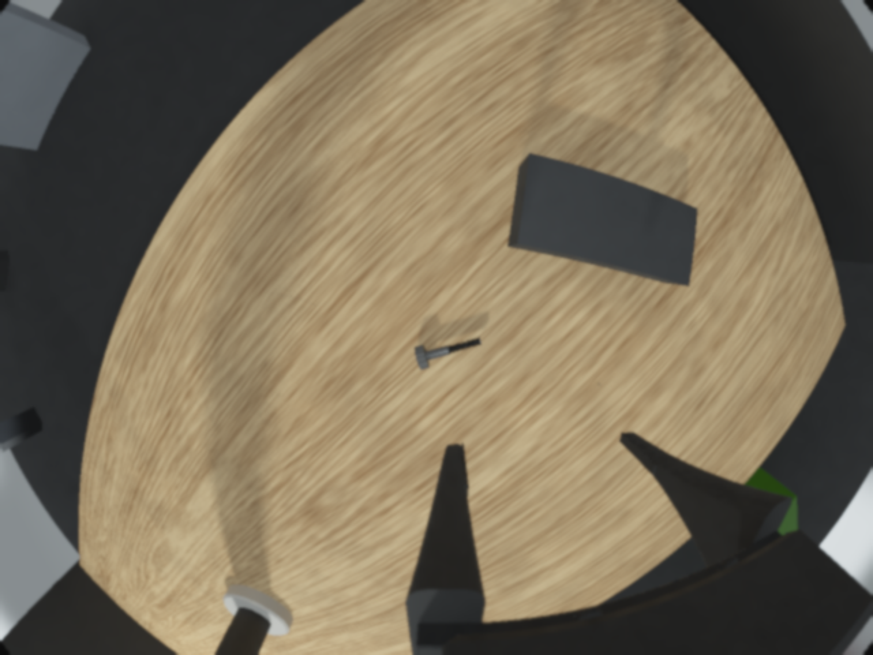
* **fingers-to-block vertical offset, gripper frame:** 9.6 cm up.
* **in-hand camera vertical offset from the tool axis to the bolt:** 2.1 cm up.
* **in-plane offset from the tool axis to the surface at 321,289:** 11.6 cm to the left / 5.6 cm up.
* **the surface at 348,639 alignment move from the tool axis:** 15.4 cm to the left / 35.9 cm down.
* **the block side relative to gripper (left/right):** Right.
* **the bolt left-right relation to gripper:** Left.
* **tool-frame planar gripper move to the surface at 688,456:** 17.0 cm to the right / 7.8 cm down.
